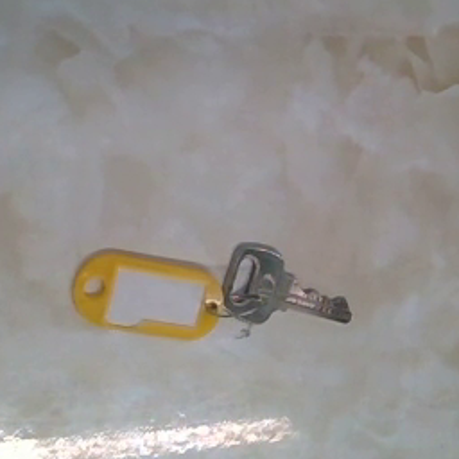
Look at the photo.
- Which way, left or right, should the key @ [262, 289] be dragged across the image to reach the yellow tag @ [129, 291]?
- Left
- Is the yellow tag @ [129, 291] narrow enough for a 39 millimeters grip? Answer yes or no.
- Yes
